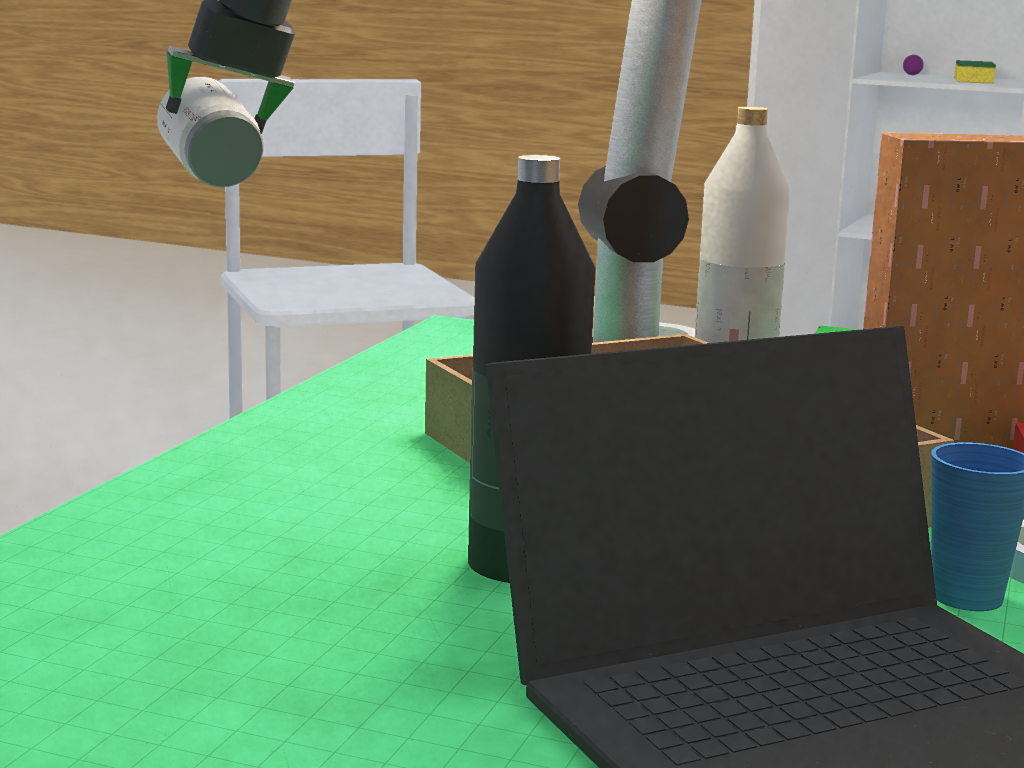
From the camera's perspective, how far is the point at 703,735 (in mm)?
895

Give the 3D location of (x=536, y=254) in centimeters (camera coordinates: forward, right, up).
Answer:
(108.1, 1.7, 9.1)

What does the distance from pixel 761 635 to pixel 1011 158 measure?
54.9cm

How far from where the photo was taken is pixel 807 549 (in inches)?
41.45

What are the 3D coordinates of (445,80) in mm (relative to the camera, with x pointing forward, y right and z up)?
(5311, -231, 1053)

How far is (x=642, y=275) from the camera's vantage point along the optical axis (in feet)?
5.427

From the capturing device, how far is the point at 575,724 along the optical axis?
90.5 cm

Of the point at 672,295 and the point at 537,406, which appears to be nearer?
the point at 537,406

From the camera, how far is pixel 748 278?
155.8cm

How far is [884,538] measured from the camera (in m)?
1.081

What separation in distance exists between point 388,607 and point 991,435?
0.628 meters

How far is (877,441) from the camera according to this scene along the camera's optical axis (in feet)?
3.559

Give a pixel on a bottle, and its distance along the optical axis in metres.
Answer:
(743, 238), 1.548 metres

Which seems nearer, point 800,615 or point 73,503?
point 800,615

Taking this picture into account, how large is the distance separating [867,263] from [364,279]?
1.073 metres

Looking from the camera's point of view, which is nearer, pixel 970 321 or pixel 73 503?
pixel 73 503

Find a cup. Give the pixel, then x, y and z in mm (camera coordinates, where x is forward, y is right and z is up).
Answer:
(975, 522), at (1092, 331, -99)

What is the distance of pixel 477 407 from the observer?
1.128 m

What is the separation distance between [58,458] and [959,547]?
265.7cm
